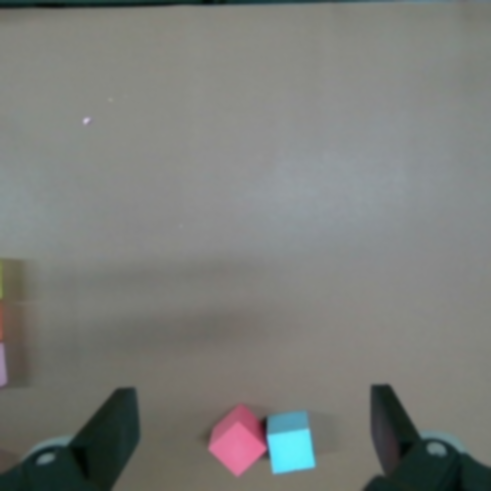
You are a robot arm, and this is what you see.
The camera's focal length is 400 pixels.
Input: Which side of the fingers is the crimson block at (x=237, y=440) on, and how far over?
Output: Left 4.8 cm.
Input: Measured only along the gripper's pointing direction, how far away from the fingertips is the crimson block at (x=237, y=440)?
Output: 36.3 cm.
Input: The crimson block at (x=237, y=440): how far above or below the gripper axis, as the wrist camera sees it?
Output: Down 25.5 cm.
